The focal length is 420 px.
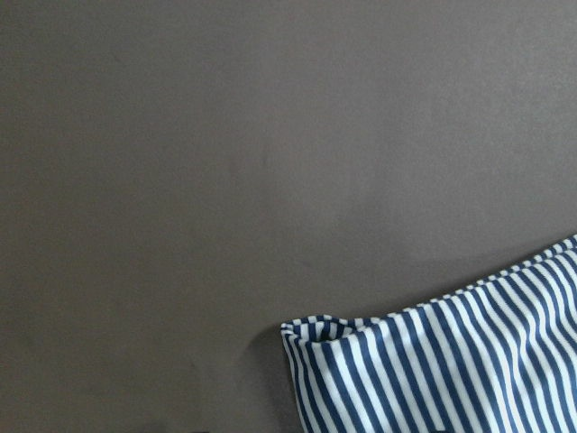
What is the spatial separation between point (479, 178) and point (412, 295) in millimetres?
60

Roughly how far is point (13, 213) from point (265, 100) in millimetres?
106

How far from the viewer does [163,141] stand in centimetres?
16.6

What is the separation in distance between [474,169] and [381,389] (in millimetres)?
101

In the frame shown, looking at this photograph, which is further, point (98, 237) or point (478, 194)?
point (478, 194)

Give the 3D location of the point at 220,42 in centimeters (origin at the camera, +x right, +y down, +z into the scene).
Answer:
(-2.8, -7.1, 17.0)

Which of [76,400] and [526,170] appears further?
[526,170]

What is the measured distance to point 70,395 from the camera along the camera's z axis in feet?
0.52

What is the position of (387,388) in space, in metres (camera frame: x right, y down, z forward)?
(0.038, 0.065, 0.162)

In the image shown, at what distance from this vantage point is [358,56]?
178 millimetres

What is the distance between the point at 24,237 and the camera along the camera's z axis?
0.16m

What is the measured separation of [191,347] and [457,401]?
10.6 cm

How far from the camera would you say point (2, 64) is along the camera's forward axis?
15.9cm

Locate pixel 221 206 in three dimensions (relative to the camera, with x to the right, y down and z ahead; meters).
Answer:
(-0.027, -0.005, 0.168)

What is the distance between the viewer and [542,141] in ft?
0.62

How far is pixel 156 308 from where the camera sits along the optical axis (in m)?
0.16

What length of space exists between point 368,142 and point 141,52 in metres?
0.10

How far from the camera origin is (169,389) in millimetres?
164

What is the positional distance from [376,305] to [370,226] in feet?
0.11

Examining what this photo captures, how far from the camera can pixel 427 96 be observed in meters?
0.18
